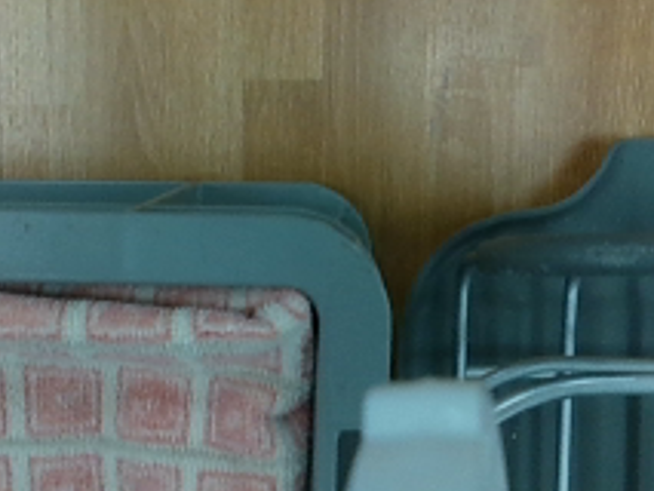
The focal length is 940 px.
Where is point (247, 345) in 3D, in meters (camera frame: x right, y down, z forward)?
(-0.017, 0.021, 0.199)

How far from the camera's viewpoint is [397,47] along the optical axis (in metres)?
0.312

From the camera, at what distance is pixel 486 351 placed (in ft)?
0.981

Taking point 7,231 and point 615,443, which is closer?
point 7,231

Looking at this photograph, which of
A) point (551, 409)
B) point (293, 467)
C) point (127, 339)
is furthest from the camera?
point (551, 409)

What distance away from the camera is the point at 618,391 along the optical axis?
0.668 feet

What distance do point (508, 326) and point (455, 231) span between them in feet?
0.130

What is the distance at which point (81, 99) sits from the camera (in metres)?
0.315

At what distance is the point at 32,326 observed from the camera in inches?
7.84

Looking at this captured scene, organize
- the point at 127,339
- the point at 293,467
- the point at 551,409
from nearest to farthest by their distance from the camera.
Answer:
the point at 127,339 → the point at 293,467 → the point at 551,409

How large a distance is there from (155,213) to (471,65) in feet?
0.495

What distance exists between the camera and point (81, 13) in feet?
1.021

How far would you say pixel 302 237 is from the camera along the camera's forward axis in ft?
0.659

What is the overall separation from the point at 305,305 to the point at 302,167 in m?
0.123

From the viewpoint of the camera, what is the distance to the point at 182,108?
12.40 inches

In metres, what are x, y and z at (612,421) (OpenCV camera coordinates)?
(0.091, 0.056, 0.301)

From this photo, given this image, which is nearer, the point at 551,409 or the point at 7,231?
the point at 7,231

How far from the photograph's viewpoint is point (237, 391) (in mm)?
218

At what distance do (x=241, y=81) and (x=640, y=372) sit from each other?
0.167 meters

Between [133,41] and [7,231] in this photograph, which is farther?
[133,41]

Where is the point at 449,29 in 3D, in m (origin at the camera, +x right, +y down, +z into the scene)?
(0.041, -0.072, 0.312)

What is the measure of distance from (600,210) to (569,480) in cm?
8.7

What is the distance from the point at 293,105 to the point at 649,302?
132 mm
